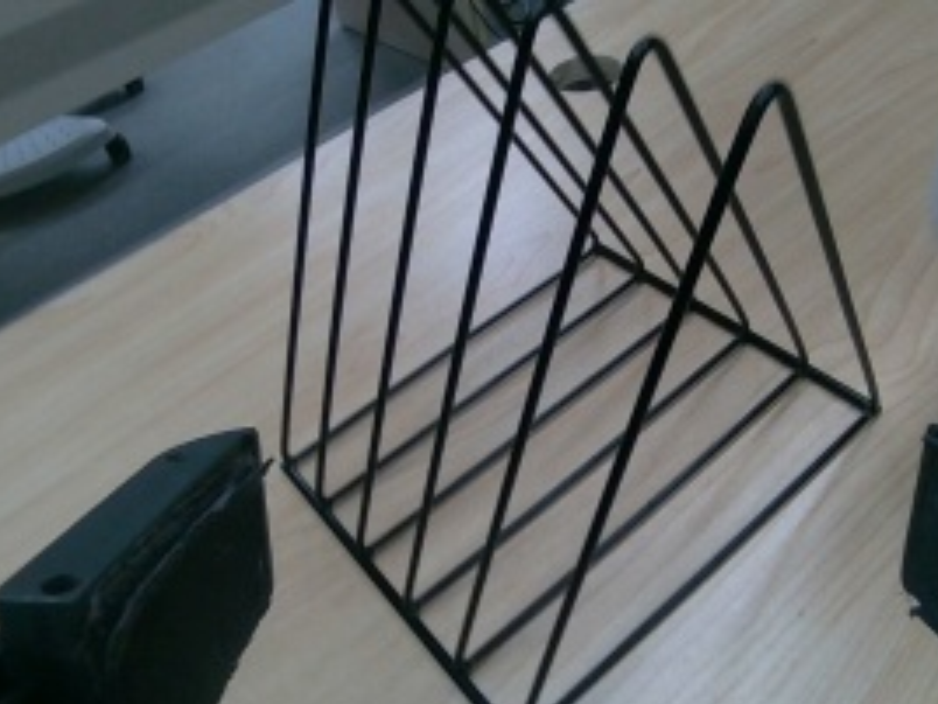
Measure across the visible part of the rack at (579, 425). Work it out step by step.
Real size ~ 26.4 cm
Edge pixels: (290, 357), (876, 407)
Size in the image = sqrt((876 - 290)**2 + (407 - 357)**2) = 588 px
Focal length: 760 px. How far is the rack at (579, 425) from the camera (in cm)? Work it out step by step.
Distance from the camera = focal length * real size / size in the image = 760 * 26.4 / 588 = 34.1 cm
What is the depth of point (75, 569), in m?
0.06
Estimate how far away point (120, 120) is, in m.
1.82
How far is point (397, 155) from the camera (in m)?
0.47
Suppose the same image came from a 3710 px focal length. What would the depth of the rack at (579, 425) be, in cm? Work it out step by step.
Distance from the camera = focal length * real size / size in the image = 3710 * 26.4 / 588 = 166.6 cm
